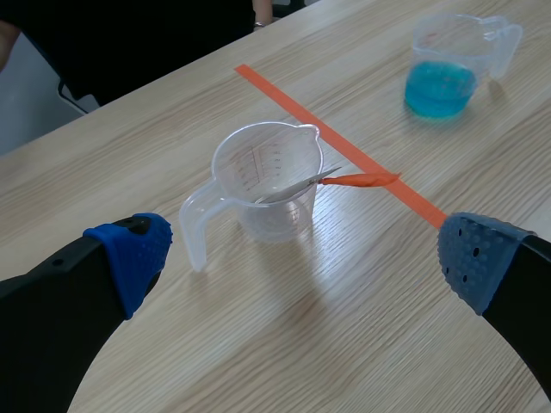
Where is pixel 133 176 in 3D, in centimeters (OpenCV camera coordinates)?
(-17.2, -4.3, 40.0)

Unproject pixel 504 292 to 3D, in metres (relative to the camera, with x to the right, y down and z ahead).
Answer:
(0.056, 0.020, 0.083)

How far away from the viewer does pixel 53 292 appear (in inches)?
2.68

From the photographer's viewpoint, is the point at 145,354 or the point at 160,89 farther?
the point at 160,89

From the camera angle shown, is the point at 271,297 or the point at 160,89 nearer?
the point at 271,297

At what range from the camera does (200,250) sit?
31.4 centimetres

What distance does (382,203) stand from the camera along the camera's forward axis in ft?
1.157

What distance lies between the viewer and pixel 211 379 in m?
0.274

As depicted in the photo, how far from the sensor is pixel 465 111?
41.7 cm

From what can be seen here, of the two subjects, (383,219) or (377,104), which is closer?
(383,219)

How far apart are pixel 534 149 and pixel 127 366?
47.1 cm

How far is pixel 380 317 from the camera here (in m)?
0.290

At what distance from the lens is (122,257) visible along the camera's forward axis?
8.8 centimetres

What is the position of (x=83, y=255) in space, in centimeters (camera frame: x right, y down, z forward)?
(-4.4, 1.0, 7.6)

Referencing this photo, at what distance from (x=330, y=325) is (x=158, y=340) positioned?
0.491 feet

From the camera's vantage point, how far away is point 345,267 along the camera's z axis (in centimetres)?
31.8

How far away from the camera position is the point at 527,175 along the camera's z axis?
0.359 meters

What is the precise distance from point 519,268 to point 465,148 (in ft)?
1.170

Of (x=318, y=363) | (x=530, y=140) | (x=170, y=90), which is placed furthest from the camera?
(x=170, y=90)

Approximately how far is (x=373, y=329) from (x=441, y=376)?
0.060 m

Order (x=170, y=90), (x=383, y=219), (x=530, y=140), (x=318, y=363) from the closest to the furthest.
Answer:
1. (x=318, y=363)
2. (x=383, y=219)
3. (x=530, y=140)
4. (x=170, y=90)

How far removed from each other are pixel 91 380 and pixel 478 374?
1.024 feet
